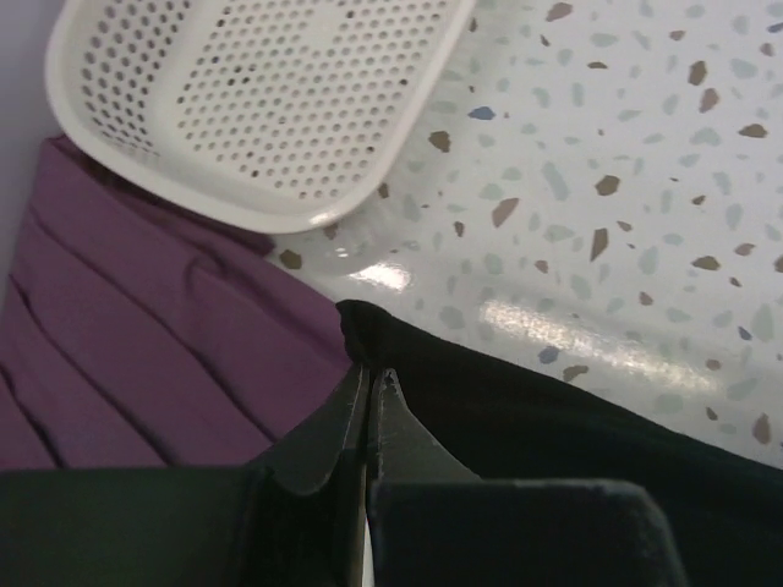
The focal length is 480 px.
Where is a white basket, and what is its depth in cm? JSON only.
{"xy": [262, 113], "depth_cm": 37.5}
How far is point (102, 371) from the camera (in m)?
0.32
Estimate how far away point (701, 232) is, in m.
0.35
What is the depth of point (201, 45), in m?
0.38
